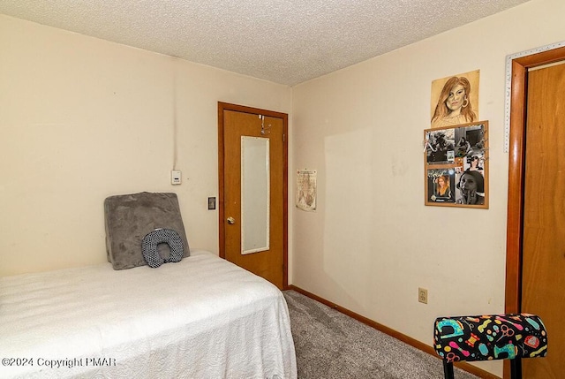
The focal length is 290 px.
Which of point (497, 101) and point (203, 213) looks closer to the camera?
point (497, 101)

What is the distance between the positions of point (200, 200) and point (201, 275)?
3.28 ft

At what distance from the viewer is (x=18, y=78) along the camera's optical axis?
1.94 meters

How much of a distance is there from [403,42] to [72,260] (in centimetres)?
307

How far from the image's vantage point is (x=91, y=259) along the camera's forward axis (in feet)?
7.33

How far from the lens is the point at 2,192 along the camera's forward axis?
190cm

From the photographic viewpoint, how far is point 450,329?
3.57ft

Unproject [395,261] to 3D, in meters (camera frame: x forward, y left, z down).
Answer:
(2.47, -0.97, 0.62)

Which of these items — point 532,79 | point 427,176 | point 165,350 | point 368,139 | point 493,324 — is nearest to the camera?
point 493,324

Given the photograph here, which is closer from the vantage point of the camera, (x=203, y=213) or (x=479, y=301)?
(x=479, y=301)

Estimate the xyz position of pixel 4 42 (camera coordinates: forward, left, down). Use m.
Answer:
(1.89, 1.84, -0.97)

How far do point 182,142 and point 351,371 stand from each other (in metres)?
2.31

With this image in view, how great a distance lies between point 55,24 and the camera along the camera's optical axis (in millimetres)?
2008

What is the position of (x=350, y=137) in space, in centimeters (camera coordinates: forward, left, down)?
(279, -67, -51)

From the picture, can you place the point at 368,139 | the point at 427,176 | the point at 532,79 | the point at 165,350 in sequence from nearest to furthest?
the point at 165,350 < the point at 532,79 < the point at 427,176 < the point at 368,139

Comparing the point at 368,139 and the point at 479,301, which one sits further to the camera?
the point at 368,139

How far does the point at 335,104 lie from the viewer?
2.93 m

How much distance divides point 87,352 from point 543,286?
2482 mm

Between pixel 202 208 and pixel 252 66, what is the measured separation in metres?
1.47

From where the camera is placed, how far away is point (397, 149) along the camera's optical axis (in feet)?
7.91

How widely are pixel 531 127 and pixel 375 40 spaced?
4.02 feet

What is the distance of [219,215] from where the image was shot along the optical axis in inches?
114

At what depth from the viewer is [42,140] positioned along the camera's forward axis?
2.03 metres
